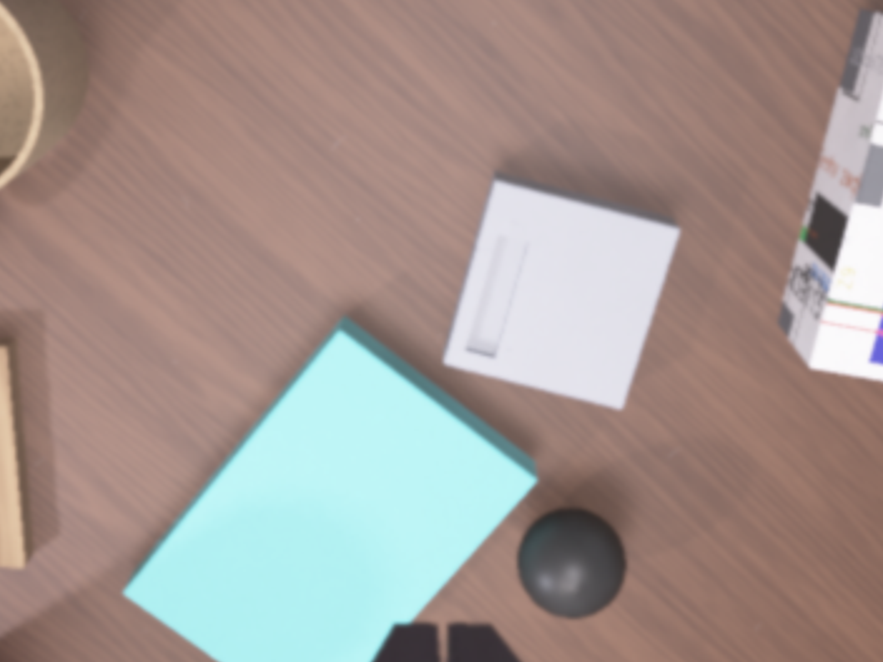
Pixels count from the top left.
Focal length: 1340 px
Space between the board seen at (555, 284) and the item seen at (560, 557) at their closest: 4.1 centimeters
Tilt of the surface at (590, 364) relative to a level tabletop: 0°
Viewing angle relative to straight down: 18°
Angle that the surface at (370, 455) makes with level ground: 0°
